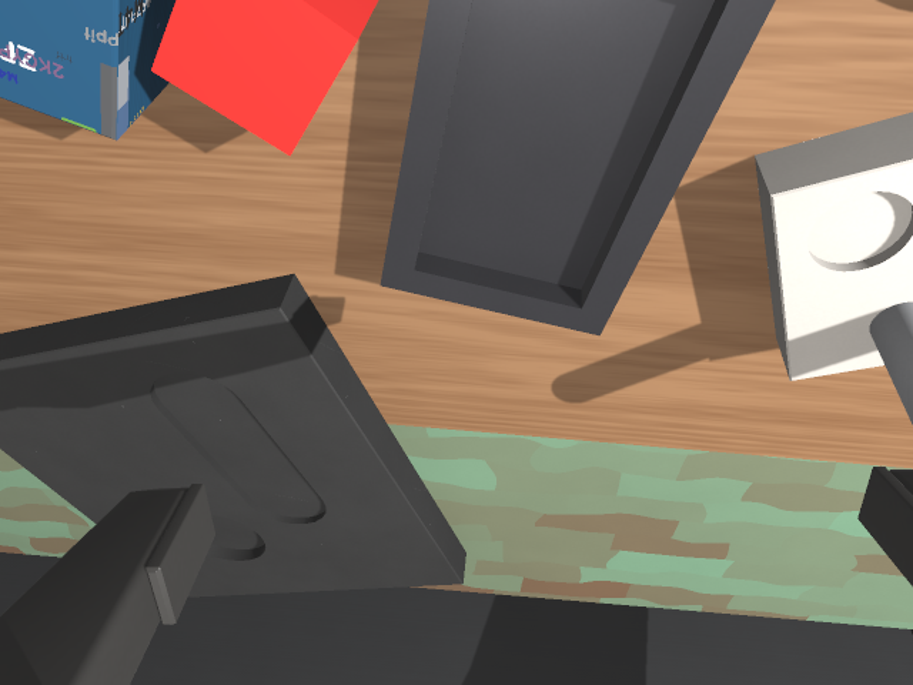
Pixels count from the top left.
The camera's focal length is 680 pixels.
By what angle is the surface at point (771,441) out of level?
~0°
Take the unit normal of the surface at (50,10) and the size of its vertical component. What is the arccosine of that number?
~0°
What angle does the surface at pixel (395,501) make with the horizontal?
~1°
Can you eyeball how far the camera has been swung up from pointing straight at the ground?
~46°
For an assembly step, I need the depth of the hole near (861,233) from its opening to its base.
~0.3 centimetres
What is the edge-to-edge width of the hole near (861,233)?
~2.3 centimetres
